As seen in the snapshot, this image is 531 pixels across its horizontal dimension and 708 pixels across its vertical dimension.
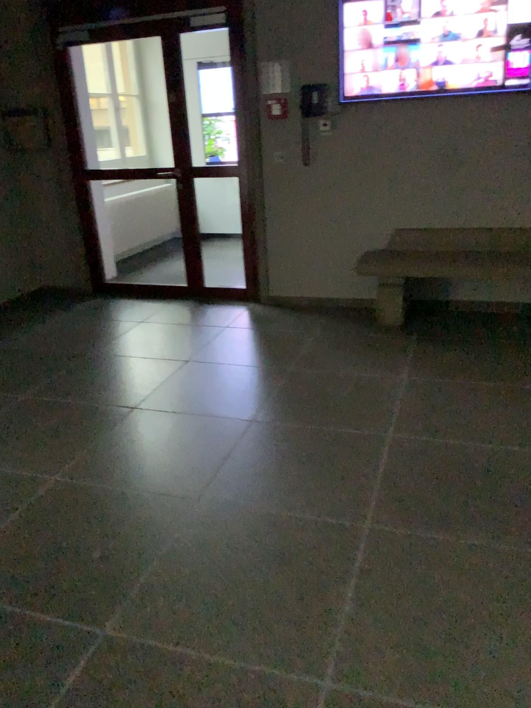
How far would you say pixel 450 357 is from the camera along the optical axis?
11.7ft

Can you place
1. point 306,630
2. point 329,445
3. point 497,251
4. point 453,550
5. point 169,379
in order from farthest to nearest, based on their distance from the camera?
point 497,251, point 169,379, point 329,445, point 453,550, point 306,630

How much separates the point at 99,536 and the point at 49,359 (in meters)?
2.05

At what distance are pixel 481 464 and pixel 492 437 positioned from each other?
244mm

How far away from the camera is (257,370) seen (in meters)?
3.58

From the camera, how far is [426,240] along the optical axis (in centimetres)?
423

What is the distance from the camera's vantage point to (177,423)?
9.88 ft

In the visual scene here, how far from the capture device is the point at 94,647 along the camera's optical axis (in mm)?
1726

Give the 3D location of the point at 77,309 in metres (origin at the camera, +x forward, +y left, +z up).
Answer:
(4.98, 1.59, 0.31)

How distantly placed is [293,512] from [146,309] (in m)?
2.98

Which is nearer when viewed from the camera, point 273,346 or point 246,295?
point 273,346

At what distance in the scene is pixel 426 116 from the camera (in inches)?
158

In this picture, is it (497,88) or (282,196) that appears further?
(282,196)

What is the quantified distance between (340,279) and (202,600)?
3.13 meters

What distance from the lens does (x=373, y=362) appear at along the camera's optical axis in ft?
11.7

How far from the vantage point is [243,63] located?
4340mm

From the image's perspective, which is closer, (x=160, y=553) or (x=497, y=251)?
(x=160, y=553)

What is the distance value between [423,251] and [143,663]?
3.27 m

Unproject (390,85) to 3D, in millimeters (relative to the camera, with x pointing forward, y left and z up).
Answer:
(3967, -850, 1762)

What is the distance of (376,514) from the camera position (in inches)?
87.3

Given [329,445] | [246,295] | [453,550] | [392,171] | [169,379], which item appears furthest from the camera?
[246,295]

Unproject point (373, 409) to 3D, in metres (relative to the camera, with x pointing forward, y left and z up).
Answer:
(3.01, -0.56, -0.32)

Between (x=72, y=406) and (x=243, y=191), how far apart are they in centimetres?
231
